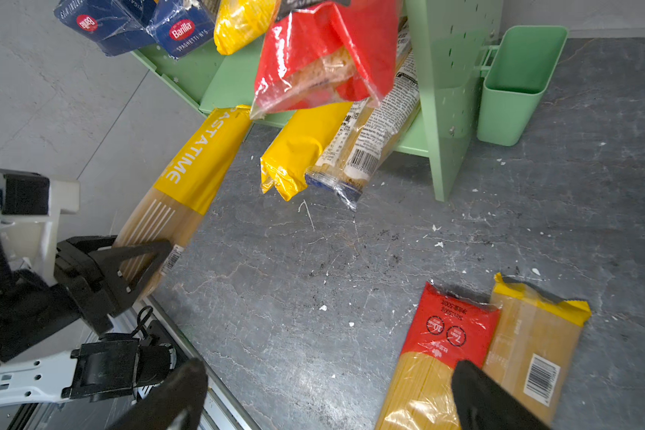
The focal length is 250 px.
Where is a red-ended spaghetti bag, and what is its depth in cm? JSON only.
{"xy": [329, 44], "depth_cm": 12.2}
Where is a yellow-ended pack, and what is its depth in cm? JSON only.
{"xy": [294, 151], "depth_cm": 31.0}
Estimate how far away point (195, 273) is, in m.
0.547
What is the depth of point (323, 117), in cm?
31.6
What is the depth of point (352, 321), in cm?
37.8
